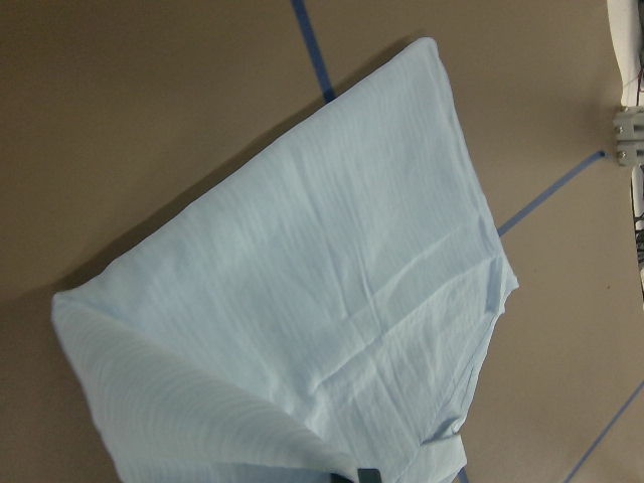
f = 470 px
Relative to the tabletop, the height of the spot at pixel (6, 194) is 0.0 cm.
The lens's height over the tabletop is 31.0 cm.
